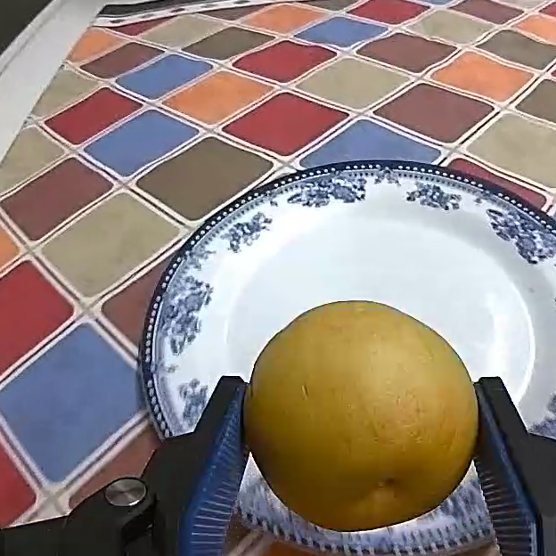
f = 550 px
To get to the big yellow pear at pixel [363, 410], which way along the depth axis does the blue-rimmed white plate at pixel [442, 245] move, closer to the camera or farther from it? -> Closer
Based on the image, is the big yellow pear less than 9 centimeters across? True or false? -> True
Without touching the camera, which way should the blue-rimmed white plate at pixel [442, 245] be moved sideways so that it's centred horizontally in the frame? -> Left
Moving the blue-rimmed white plate at pixel [442, 245] toward the big yellow pear: up or down, as seen in the picture? -> Down
